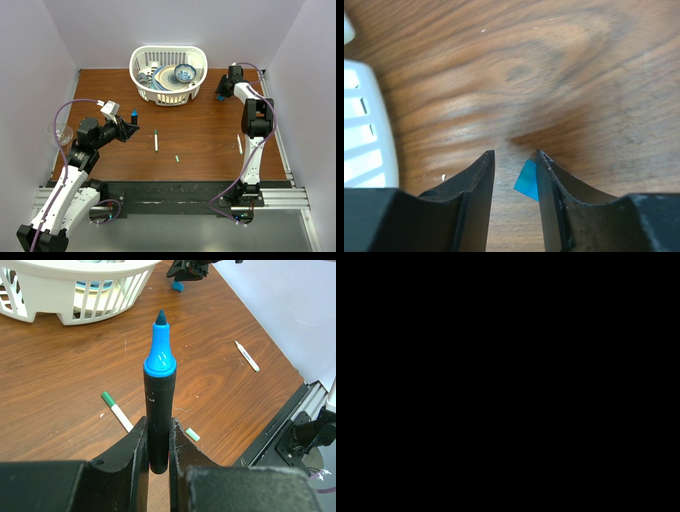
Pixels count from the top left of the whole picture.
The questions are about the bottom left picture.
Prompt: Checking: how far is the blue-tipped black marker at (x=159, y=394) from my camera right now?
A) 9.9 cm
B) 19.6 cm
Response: A

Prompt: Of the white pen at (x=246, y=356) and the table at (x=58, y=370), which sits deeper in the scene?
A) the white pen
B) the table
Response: A

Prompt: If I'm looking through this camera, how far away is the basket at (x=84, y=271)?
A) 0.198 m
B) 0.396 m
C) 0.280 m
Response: C

